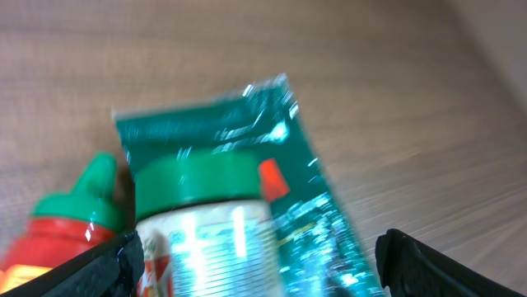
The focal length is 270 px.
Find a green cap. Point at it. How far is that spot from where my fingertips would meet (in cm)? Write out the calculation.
Where the fingertips would meet: pixel (261, 244), depth ≈ 9.5 cm
Green cap: pixel (207, 177), depth ≈ 11.9 cm
Ahead = object depth - fingertip depth = 11.9 - 9.5 = 2.4 cm
Right of the fingertips ≈ -2.4 cm
Down from the fingertips ≈ -2.1 cm
Total distance = √(ahead² + right² + down²) = √(2.4² + (-2.4)² + (-2.1)²) = 4.0 cm
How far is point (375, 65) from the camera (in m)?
0.359
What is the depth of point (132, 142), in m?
0.167
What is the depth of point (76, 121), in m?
0.176
